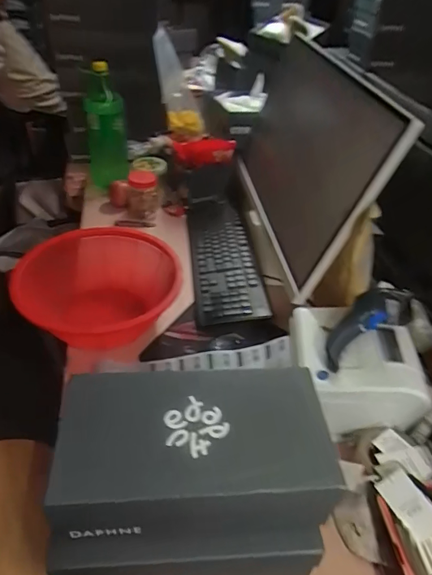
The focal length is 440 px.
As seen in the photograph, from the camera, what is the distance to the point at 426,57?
4.648 feet

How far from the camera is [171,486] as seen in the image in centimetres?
43.9

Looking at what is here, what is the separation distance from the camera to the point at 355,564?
555 mm

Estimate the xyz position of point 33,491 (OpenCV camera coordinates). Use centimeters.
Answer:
(-29.4, 32.8, 71.3)

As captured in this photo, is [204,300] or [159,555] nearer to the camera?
[159,555]

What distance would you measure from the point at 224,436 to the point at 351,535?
250mm

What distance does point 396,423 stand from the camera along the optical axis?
0.665m

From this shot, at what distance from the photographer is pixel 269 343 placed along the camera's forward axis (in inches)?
29.98

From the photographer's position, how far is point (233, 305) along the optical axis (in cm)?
88.3

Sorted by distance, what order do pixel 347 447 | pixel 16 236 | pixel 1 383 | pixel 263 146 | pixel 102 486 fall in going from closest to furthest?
pixel 102 486 < pixel 347 447 < pixel 263 146 < pixel 16 236 < pixel 1 383

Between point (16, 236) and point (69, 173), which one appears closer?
point (69, 173)

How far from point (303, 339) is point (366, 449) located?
0.612 ft

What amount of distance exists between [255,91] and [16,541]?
128.9cm

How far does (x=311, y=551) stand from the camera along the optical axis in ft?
1.592

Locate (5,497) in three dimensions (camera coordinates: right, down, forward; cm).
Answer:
(-33.2, 33.2, 69.9)

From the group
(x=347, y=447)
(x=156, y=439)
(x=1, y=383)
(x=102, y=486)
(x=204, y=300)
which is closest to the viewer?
(x=102, y=486)

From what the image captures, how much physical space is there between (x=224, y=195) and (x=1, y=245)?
882 millimetres

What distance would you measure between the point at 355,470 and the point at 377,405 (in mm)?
94

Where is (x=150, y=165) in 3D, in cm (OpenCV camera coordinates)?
(-17.1, -31.8, 115.1)

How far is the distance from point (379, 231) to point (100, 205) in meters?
0.724

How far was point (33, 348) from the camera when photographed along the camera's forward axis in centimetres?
189.9

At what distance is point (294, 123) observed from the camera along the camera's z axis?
4.016ft
